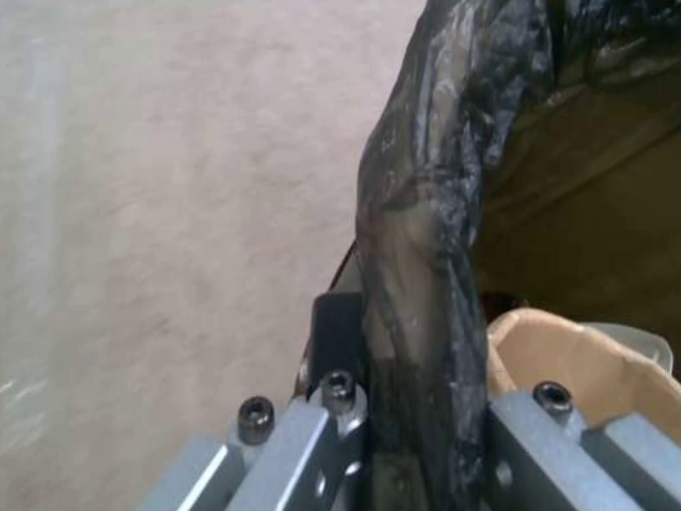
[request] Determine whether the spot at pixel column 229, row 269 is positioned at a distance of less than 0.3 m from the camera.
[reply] no
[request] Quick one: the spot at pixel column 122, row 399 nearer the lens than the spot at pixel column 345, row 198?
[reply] yes
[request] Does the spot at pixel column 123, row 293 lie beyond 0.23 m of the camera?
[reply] yes
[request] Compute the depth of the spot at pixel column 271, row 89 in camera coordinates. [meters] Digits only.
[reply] 0.664
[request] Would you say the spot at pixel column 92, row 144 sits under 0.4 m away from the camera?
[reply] no
